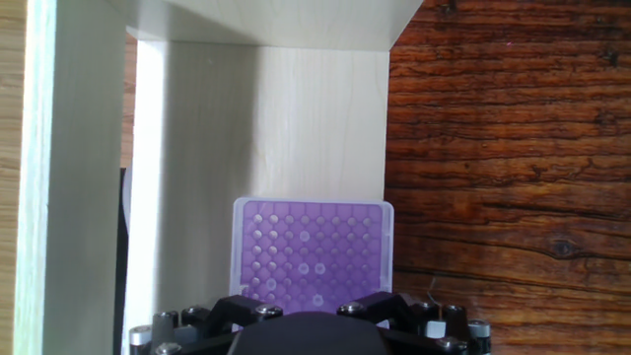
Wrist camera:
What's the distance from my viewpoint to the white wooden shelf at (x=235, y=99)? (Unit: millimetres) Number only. 297
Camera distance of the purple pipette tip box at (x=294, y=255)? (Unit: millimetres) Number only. 246
